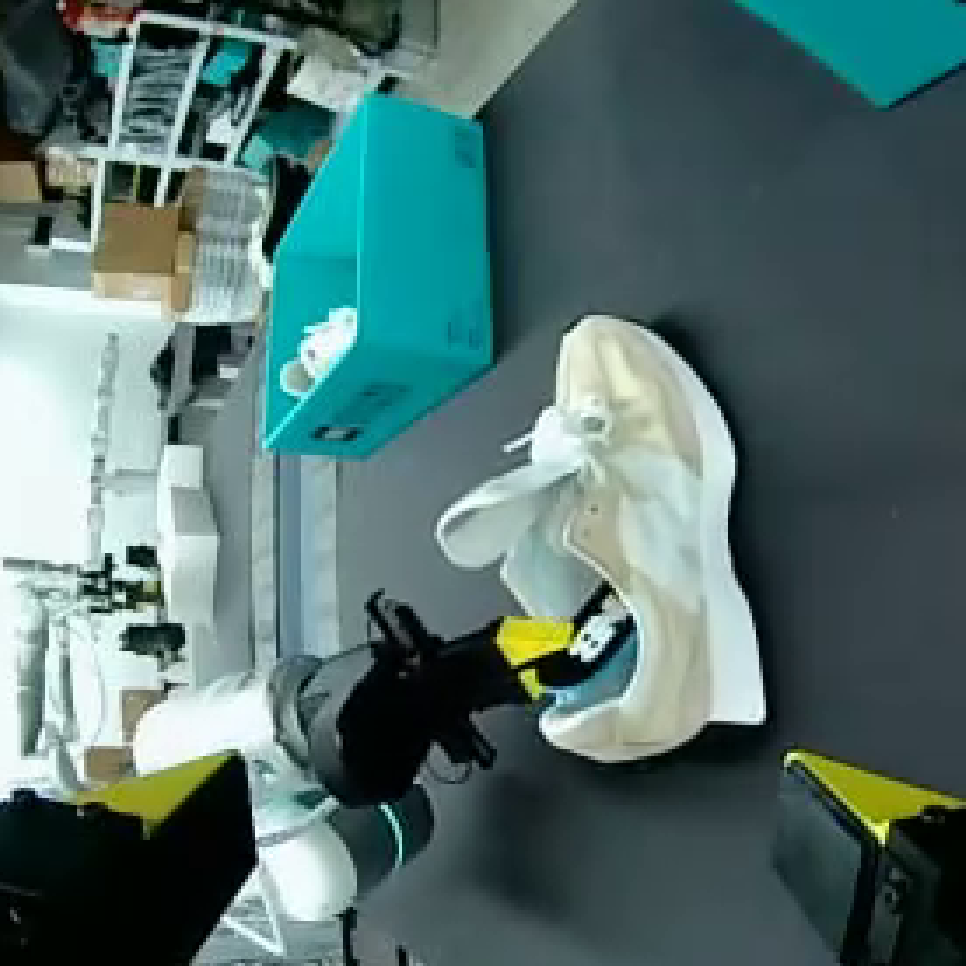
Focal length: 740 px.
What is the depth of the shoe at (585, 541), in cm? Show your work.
Actual size: about 16.4 cm
Opposite edges: (448, 559), (726, 523)
Size in pixels = sqrt((726 - 448)^2 + (559 - 523)^2) = 280 px
Depth = focal length * actual size / size in pixels = 740 * 16.4 / 280 = 43.3 cm
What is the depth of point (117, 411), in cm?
418.3
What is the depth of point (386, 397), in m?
0.759
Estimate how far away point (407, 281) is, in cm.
65.0
